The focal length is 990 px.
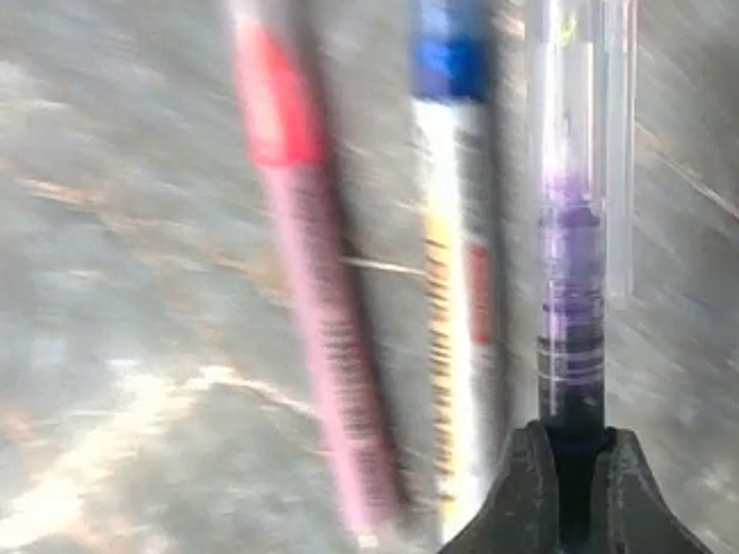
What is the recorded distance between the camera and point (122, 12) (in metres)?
0.222

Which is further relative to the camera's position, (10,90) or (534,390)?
(10,90)

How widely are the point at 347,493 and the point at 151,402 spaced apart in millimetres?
54

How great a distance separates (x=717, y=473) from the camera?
0.175 m

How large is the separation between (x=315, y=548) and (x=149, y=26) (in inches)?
4.56

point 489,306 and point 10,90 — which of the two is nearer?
point 489,306

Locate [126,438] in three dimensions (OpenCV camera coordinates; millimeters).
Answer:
(-55, 38, 245)

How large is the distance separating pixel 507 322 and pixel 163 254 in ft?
0.265

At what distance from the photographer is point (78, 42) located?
229 millimetres

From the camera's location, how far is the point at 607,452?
4.97 inches

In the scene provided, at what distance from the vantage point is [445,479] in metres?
0.193

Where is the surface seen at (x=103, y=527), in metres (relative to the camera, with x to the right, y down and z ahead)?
(-0.062, 0.061, 0.254)

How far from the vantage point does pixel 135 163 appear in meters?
0.228

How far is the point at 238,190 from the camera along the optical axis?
216 mm

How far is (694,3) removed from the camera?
163mm

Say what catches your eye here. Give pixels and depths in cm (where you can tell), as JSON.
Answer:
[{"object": "blue pen", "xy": [448, 131], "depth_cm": 18.1}, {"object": "clear cap", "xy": [585, 87]}, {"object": "pink pen", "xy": [295, 224], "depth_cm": 19.9}]

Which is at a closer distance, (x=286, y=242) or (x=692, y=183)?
(x=692, y=183)
